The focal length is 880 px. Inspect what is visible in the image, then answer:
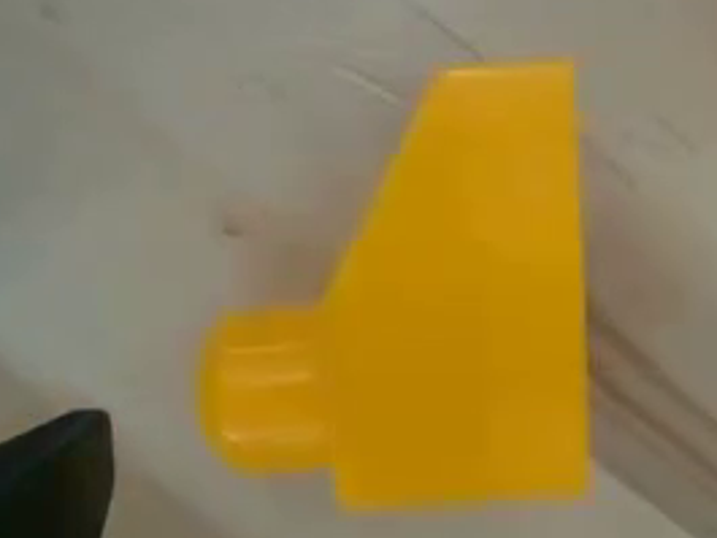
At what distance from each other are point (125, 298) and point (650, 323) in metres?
0.092

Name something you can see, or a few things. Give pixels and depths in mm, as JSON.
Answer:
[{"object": "yellow brick", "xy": [455, 296], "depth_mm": 122}]

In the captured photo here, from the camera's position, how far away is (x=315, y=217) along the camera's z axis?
152 millimetres

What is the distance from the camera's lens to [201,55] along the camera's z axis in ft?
0.490

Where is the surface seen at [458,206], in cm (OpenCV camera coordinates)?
(1.4, -0.8, 12.1)

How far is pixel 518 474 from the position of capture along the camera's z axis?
125 millimetres

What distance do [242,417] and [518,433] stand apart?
4.0 centimetres

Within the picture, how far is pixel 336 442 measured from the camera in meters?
0.125

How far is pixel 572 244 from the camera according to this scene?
0.121m

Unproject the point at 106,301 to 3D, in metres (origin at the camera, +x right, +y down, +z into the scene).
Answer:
(-0.044, 0.006, 0.154)

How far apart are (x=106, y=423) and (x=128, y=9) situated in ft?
0.250

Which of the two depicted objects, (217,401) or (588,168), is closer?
(217,401)

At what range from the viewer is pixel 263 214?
0.500 ft

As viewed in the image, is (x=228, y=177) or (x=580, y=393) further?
(x=228, y=177)

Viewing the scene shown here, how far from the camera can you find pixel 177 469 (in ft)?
0.515

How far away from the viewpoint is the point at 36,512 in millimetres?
85
